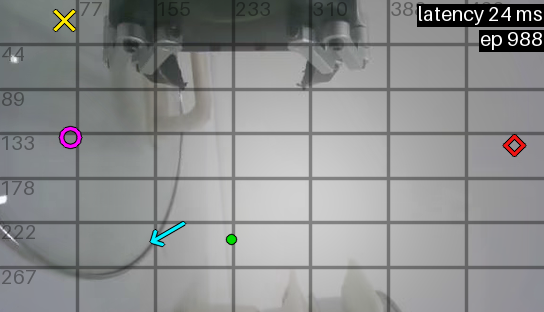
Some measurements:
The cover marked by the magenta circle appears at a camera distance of 0.184 metres.
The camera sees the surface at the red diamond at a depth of 0.552 metres.
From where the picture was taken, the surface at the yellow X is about 0.184 metres away.
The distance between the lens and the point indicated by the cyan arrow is 0.305 metres.
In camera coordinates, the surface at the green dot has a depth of 0.645 metres.
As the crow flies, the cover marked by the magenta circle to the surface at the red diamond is 0.657 metres.
